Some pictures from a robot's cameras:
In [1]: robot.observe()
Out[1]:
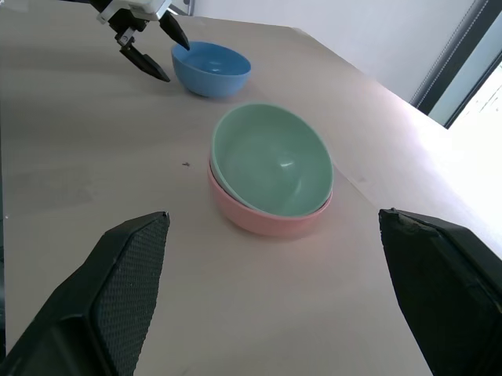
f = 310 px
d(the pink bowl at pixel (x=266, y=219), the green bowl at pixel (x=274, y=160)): 9.9 cm
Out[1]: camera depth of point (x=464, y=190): 49.6 cm
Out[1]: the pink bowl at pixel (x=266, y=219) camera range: 27.9 cm
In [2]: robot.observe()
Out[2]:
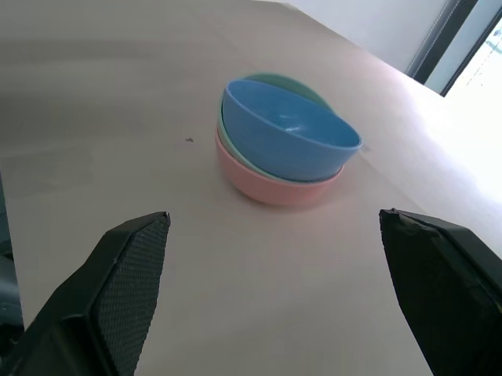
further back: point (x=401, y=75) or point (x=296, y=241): point (x=401, y=75)
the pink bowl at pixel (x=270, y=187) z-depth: 27.5 cm
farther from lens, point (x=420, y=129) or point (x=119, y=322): point (x=420, y=129)
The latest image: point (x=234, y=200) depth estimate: 29.8 cm
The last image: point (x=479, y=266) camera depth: 6.2 cm
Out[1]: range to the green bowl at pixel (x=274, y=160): 35.6 cm
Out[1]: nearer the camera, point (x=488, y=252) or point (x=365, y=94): point (x=488, y=252)
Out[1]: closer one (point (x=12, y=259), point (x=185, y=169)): point (x=12, y=259)
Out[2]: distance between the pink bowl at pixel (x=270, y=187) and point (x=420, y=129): 39.1 cm
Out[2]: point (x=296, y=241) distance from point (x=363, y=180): 15.1 cm
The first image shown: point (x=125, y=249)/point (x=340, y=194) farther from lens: point (x=340, y=194)
